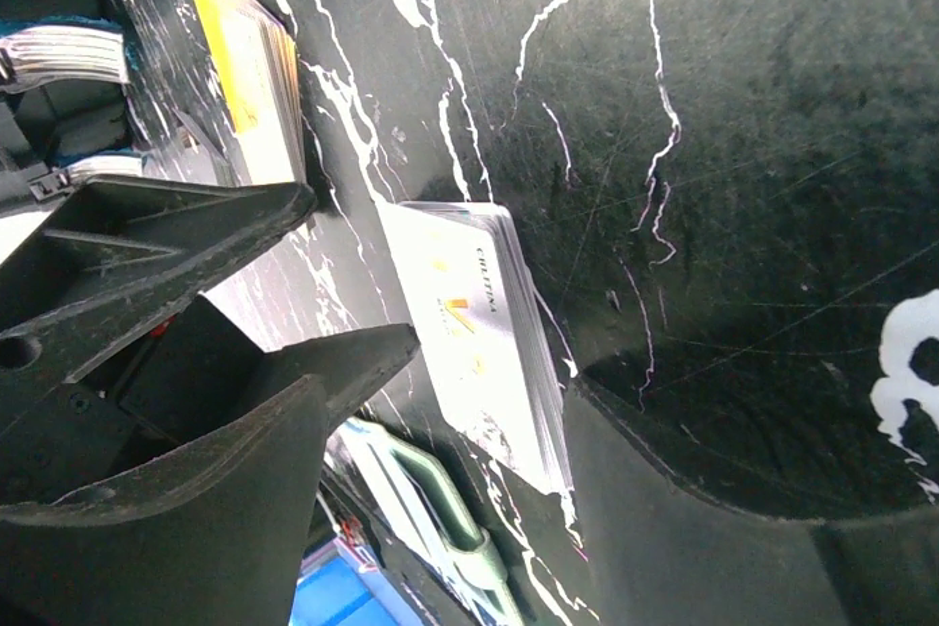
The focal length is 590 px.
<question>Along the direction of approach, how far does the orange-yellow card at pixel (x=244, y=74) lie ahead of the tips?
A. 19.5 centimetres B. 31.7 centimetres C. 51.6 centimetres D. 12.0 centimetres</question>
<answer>D</answer>
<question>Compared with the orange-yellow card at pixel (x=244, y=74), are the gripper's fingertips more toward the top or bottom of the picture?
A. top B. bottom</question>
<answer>B</answer>
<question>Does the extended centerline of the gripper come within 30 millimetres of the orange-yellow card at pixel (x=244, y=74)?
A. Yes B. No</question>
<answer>B</answer>
